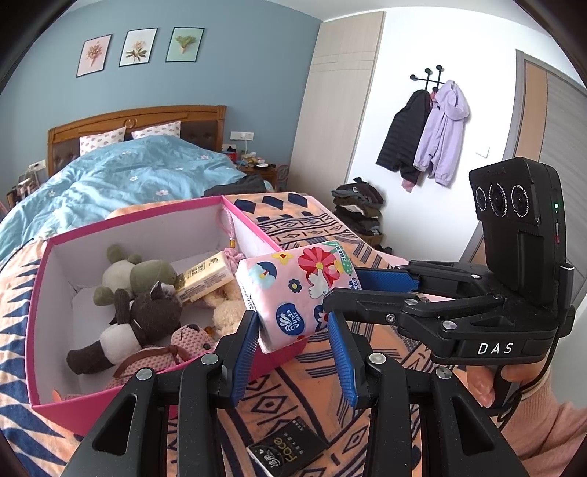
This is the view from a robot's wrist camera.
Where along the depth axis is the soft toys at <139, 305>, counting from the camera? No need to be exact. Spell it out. nineteen centimetres
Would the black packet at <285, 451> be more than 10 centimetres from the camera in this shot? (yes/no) yes
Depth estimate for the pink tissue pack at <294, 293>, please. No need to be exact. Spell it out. twelve centimetres
